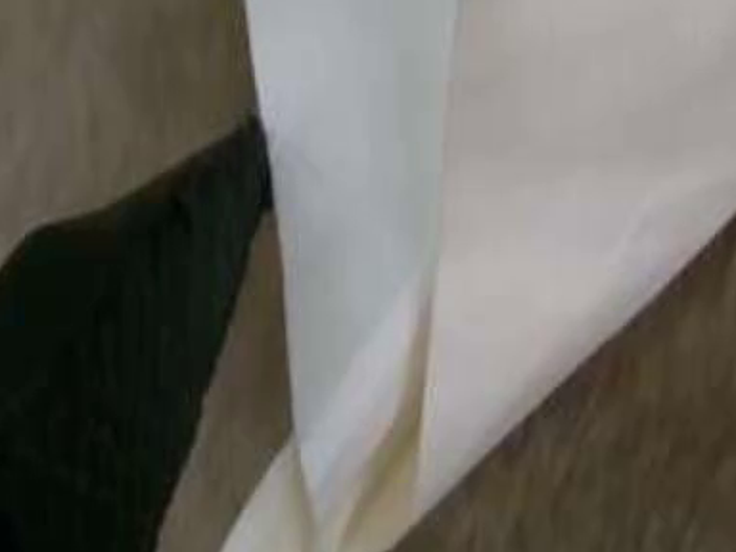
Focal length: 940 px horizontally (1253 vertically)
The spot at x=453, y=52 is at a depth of 13.7 centimetres.
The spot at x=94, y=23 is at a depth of 17.3 centimetres.
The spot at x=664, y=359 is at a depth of 14.3 centimetres.
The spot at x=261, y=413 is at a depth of 15.3 centimetres.
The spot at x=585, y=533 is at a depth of 14.0 centimetres.
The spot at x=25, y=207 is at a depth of 16.7 centimetres.
